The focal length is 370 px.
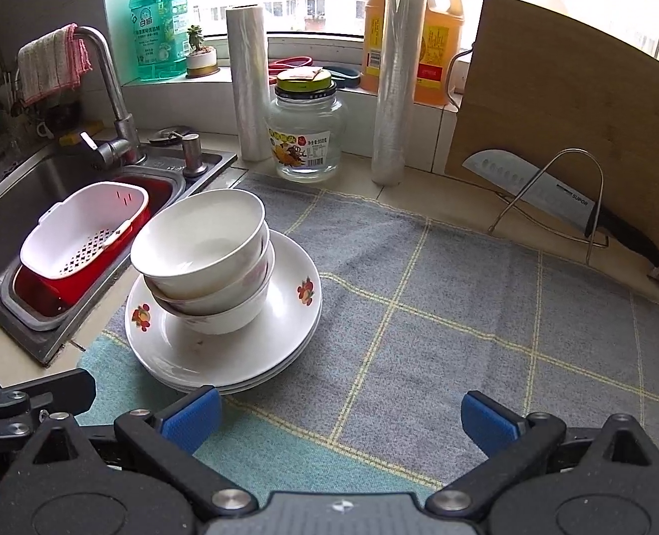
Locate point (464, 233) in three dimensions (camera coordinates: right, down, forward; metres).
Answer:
(0.163, -0.044, 0.433)

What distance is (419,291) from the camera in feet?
1.212

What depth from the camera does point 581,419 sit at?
263 mm

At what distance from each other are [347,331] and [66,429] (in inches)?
11.15

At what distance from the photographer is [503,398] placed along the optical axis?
0.932 feet

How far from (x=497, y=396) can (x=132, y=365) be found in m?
0.332

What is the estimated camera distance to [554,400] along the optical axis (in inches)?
10.99

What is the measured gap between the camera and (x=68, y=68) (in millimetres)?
422

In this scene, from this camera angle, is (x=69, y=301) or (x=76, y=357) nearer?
(x=76, y=357)

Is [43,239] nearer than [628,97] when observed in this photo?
No

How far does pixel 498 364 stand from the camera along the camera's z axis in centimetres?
30.8

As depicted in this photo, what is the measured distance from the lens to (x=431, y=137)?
0.499m

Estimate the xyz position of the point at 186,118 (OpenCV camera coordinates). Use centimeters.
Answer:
(-27.1, -28.7, 63.6)

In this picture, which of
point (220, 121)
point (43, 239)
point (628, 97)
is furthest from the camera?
point (220, 121)

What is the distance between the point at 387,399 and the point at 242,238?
6.91 inches

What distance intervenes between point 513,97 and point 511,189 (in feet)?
0.368

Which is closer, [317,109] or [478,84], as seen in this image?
[478,84]

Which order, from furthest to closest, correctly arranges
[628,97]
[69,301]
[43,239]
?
[43,239] → [69,301] → [628,97]

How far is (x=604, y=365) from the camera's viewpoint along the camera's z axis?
0.984 feet

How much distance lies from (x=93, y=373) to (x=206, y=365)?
124 millimetres

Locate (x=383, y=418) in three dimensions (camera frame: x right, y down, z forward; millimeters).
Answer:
(42, 119, 277)

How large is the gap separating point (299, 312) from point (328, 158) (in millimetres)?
259

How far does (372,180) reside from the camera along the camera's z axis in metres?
0.515
